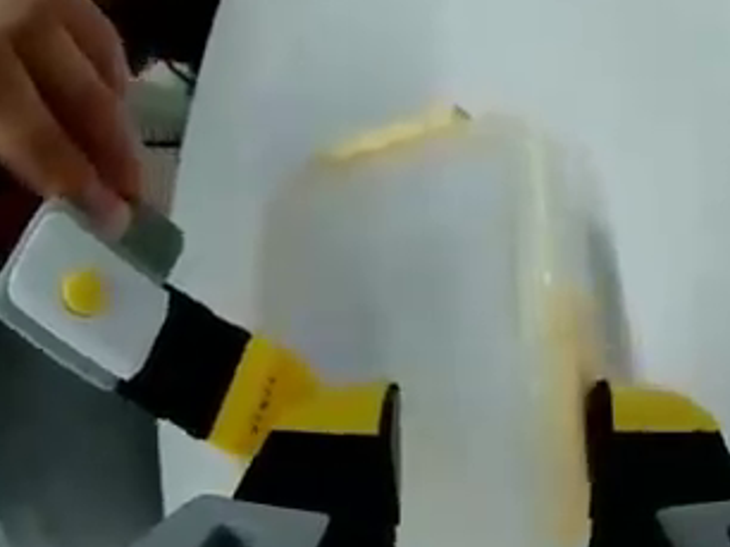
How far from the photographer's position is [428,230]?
227 millimetres

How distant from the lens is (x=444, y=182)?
226 mm

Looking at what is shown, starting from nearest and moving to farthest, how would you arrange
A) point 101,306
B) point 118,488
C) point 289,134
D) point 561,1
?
point 101,306 → point 561,1 → point 289,134 → point 118,488

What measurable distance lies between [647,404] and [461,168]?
0.15 meters

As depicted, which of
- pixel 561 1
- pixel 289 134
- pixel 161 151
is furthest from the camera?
pixel 161 151

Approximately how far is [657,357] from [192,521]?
6.14 inches

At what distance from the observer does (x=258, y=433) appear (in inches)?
4.32

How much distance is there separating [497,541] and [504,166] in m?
0.16

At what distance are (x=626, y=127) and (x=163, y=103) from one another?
38.1cm

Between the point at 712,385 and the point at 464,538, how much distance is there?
11.5 centimetres

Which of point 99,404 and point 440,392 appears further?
point 99,404

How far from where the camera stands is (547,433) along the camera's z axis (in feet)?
0.58

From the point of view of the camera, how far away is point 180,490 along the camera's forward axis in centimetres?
31.5

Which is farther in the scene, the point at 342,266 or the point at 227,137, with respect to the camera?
the point at 227,137

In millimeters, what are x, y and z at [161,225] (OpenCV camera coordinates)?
(-49, -9, 114)

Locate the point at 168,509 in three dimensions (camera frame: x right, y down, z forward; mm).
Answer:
(-150, 176, 322)

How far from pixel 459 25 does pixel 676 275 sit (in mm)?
171

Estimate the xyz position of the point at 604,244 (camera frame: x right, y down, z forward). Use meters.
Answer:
(0.089, -0.009, 0.175)

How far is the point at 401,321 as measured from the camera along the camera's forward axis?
0.743 feet

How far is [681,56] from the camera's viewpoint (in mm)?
163

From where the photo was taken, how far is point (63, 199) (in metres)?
0.09

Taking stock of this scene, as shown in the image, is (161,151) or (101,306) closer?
(101,306)

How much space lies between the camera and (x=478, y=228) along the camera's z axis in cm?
21.1
